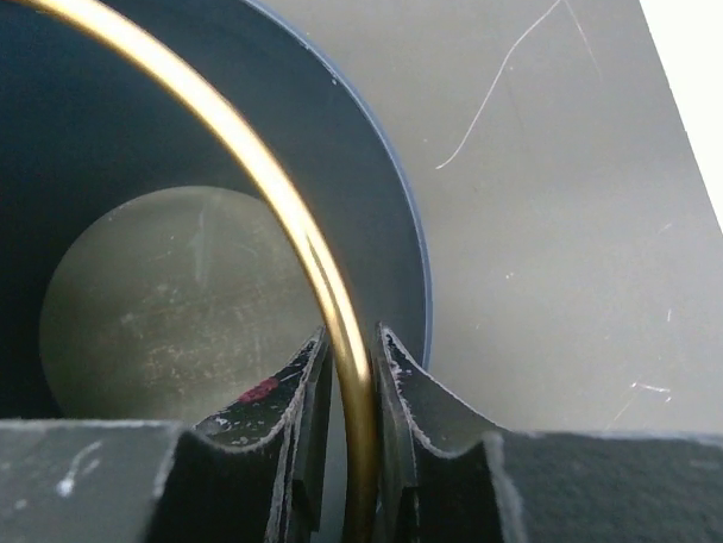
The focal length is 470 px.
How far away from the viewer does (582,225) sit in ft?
1.424

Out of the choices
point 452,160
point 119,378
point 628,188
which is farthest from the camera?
point 628,188

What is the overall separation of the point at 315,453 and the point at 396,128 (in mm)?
356

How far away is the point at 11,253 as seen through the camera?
0.971 ft

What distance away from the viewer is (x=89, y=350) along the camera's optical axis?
1.142 ft

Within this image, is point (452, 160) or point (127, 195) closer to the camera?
point (127, 195)

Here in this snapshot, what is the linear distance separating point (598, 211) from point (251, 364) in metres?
0.346

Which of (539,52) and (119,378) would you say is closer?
(119,378)

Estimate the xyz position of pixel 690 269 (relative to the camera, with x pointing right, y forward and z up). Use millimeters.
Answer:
(321, 449, 2)

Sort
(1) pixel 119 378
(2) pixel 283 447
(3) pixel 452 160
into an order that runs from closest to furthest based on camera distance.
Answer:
(2) pixel 283 447, (1) pixel 119 378, (3) pixel 452 160

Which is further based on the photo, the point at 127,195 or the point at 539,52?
the point at 539,52

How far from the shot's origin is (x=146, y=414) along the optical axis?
0.349 meters

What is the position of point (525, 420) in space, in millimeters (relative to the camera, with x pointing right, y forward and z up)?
(141, 399, -129)

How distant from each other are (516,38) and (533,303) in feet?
0.843

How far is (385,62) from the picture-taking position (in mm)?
422

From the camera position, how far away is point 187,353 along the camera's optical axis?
0.360 m

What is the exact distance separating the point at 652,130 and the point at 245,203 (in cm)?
40.5

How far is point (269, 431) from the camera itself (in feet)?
0.232

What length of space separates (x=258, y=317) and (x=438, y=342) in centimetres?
15.1

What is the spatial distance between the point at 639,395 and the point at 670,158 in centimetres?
23.7

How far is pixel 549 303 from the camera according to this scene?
0.418 metres

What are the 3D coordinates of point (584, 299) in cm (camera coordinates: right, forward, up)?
(20.4, 42.4, -2.6)

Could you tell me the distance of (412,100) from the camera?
0.421 m
